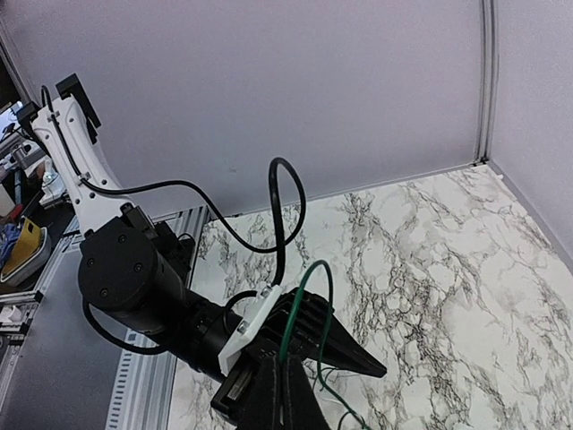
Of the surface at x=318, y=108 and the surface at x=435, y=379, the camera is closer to the surface at x=435, y=379.
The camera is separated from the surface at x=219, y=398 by 6.7 inches.
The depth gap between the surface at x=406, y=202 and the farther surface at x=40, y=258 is 22.6 inches.
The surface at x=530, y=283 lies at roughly 15.2 inches from the camera.
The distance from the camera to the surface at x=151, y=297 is 6.7 inches.
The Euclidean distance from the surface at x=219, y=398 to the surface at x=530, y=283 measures 19.8 inches.
